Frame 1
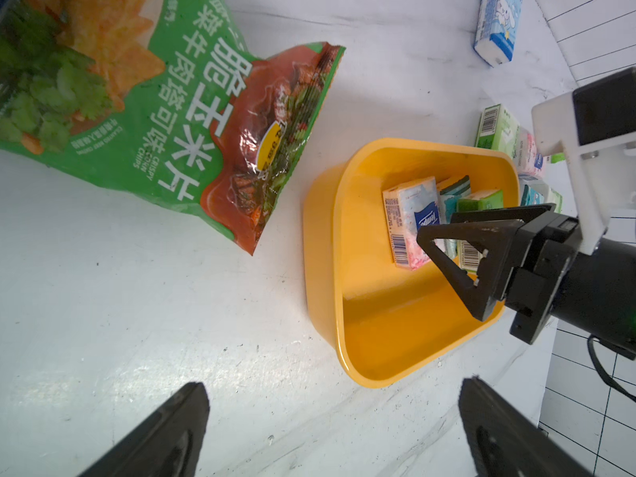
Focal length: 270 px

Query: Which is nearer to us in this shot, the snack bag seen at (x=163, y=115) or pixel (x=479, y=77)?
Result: The snack bag seen at (x=163, y=115)
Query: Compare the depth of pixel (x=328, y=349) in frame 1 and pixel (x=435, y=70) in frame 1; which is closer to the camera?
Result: Pixel (x=328, y=349) in frame 1
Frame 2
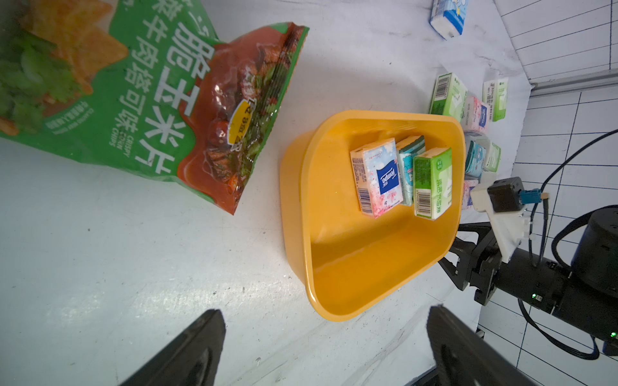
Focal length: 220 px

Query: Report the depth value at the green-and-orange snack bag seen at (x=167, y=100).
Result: 10.5 centimeters
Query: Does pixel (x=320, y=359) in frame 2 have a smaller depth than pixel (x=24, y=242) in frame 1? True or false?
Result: False
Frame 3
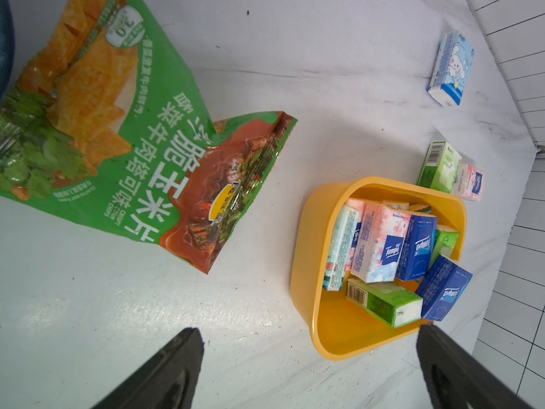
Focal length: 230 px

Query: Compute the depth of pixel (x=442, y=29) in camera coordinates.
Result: 28.6 centimeters
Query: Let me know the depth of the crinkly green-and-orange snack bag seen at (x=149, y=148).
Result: 12.8 centimeters
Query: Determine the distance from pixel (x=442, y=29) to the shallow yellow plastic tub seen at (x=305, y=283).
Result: 36.4 centimeters
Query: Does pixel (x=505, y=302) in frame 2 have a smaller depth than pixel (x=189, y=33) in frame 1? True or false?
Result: False
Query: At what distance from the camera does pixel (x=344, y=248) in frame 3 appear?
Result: 20.1 centimeters
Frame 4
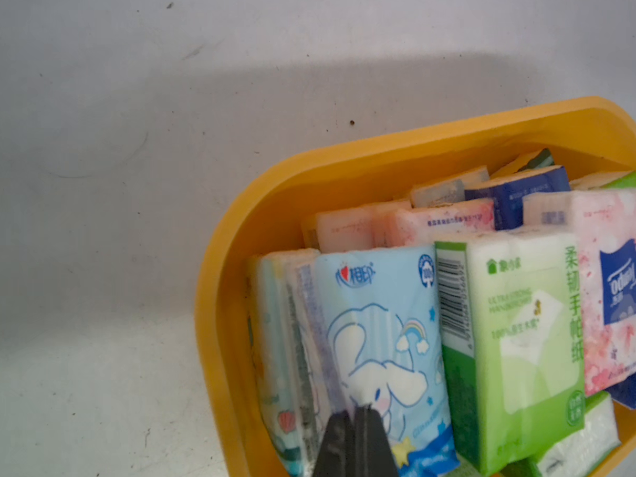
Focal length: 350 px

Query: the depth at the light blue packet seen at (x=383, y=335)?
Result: 10.1 centimeters
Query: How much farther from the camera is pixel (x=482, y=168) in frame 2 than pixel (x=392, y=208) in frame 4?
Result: 26.7 centimeters
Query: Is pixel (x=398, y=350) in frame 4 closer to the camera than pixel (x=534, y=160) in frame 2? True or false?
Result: True
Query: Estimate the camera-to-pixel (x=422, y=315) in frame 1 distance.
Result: 27.5 centimeters
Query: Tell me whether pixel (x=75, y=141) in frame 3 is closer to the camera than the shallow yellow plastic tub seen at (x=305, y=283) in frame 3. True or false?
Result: True
